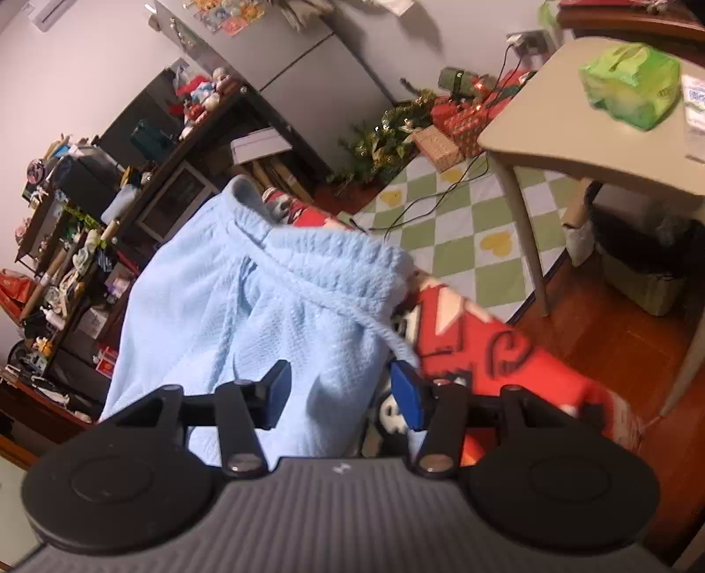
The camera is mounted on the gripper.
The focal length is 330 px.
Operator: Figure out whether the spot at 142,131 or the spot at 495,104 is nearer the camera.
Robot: The spot at 495,104
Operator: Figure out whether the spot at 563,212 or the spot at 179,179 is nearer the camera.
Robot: The spot at 563,212
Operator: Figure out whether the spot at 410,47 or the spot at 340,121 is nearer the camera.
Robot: The spot at 410,47
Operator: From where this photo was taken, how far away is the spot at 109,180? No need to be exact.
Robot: 131cm
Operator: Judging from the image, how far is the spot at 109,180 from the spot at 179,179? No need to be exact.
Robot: 44cm
